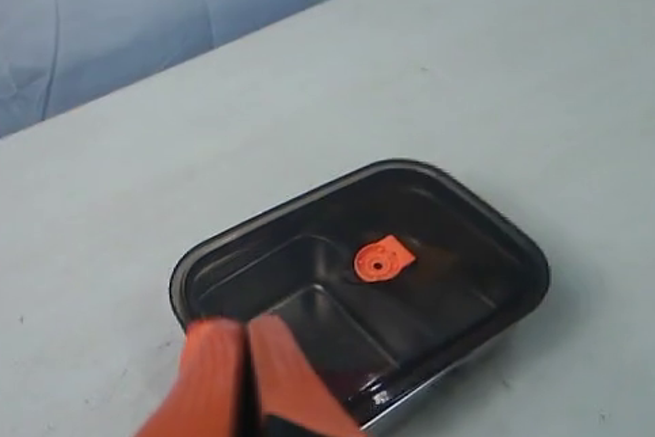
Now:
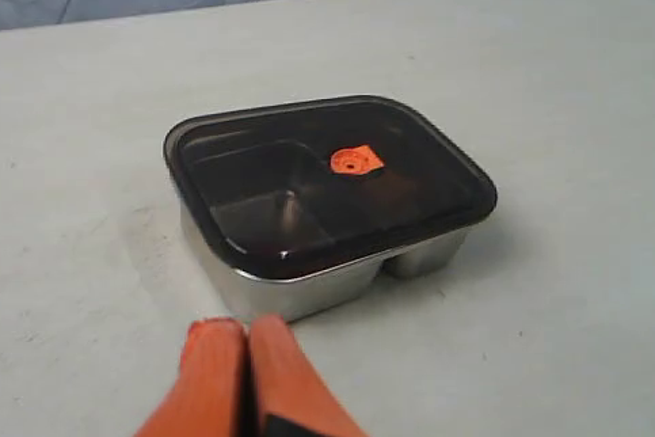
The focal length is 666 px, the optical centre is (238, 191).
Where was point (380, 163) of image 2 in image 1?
[411, 257]
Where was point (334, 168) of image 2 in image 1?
[360, 274]
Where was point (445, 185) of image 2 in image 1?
[488, 272]
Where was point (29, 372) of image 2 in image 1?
out of view
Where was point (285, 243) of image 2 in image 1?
hidden
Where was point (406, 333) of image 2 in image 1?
out of view
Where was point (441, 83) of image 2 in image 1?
[461, 94]
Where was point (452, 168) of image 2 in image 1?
[492, 247]
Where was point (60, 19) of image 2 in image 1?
[44, 109]
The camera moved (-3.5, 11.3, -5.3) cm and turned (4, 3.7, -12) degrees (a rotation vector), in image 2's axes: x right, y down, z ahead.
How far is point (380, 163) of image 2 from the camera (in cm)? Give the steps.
In image 1: (411, 257)
Lens distortion: small
Without the rotation = (411, 257) rotated by (-4, -3.7, 12) degrees = (346, 333)
Parallax in y = 333 - 163 = 170 px
Pixels from centre = 333 - 191 = 142 px
Depth = (focal length * move down - pixels from centre * move ahead) / parallax = (666 * 11.3 - 142 * (-5.3)) / 170 = (7525.8 - (-752.6)) / 170 = 8278.4 / 170 = 48.7 cm
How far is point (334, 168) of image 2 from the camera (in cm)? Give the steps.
In image 1: (360, 274)
Lens distortion: small
Without the rotation = (360, 274) rotated by (-4, -3.7, 12) degrees = (293, 340)
Parallax in y = 340 - 168 = 172 px
Pixels from centre = 340 - 191 = 149 px
Depth = (focal length * move down - pixels from centre * move ahead) / parallax = (666 * 11.3 - 149 * (-5.3)) / 172 = (7525.8 - (-789.7)) / 172 = 8315.5 / 172 = 48.3 cm
